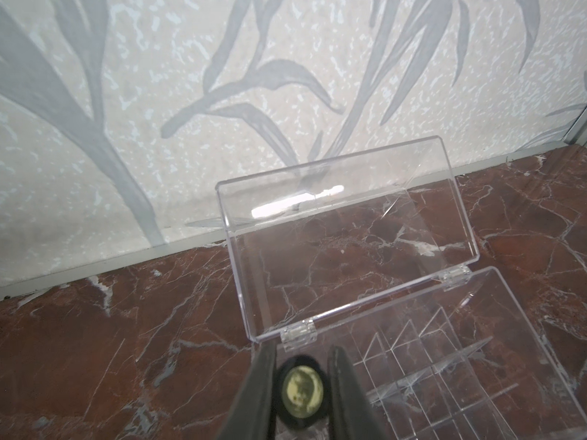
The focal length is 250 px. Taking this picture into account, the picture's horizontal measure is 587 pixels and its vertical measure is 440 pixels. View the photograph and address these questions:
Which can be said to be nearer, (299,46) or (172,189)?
(299,46)

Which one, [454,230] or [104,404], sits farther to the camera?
[454,230]

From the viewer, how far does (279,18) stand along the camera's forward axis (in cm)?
23.6

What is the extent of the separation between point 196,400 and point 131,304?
0.412ft

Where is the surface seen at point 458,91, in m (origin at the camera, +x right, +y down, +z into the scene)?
(0.246, -0.178, 0.356)

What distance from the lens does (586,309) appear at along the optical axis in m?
0.25

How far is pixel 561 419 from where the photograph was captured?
0.19 meters

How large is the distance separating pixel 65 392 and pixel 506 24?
61.7 centimetres

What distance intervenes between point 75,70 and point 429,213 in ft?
1.37

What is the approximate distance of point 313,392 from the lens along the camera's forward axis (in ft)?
0.26

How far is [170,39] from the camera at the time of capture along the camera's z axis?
0.22 meters

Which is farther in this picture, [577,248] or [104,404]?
[577,248]

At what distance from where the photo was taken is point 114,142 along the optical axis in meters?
0.26

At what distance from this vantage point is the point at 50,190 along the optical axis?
0.882ft

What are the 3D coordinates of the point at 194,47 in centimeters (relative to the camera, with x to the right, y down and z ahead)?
(-9.0, -15.0, 23.1)

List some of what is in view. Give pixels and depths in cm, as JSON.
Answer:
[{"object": "black cylindrical lipstick", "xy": [301, 396], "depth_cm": 8.0}]

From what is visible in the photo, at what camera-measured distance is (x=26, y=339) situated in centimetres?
25.4

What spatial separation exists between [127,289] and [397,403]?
296 mm
